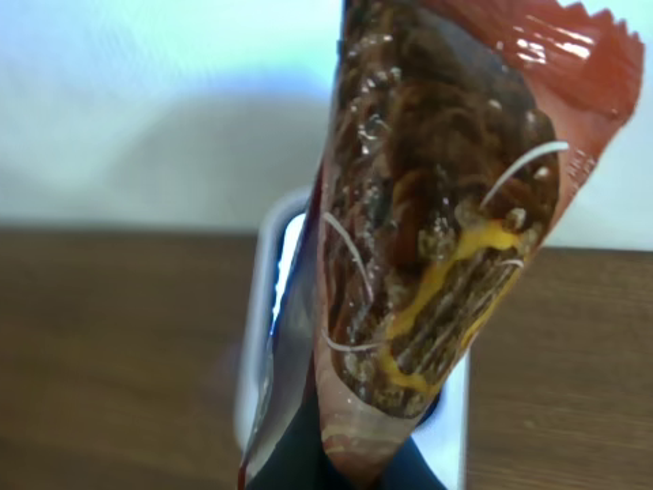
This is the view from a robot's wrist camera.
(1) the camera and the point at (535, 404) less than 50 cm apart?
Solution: yes
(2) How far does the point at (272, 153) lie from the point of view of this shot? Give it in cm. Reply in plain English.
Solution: Around 23.7 cm.
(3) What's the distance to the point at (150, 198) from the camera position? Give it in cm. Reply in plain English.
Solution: 30.8 cm or so.
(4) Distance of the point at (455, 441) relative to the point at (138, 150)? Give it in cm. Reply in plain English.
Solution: About 22.6 cm apart.
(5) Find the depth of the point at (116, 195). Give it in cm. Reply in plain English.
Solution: It's roughly 31.4 cm from the lens.
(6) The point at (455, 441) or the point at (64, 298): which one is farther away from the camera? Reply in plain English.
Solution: The point at (64, 298).
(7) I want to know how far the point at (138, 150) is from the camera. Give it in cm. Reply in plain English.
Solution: 26.1 cm or so.
